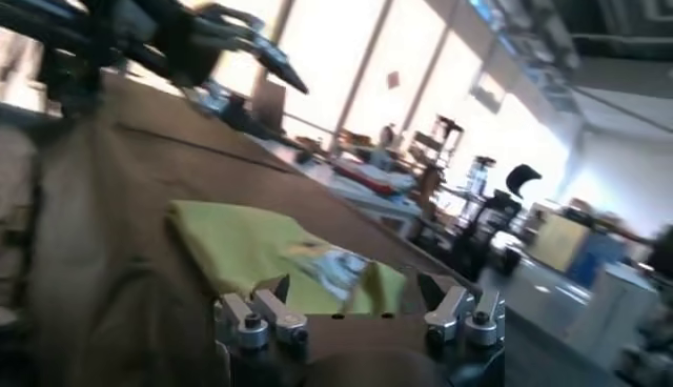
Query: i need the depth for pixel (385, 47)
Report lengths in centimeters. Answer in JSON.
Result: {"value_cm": 388.0}
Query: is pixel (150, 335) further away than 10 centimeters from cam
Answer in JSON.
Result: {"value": true}
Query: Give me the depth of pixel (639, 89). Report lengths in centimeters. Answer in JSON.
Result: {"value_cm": 470.4}
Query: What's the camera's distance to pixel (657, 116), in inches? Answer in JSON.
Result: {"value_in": 181.5}
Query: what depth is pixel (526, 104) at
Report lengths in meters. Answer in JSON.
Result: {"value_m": 4.995}
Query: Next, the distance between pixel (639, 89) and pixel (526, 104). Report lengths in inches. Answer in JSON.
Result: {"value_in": 56.7}
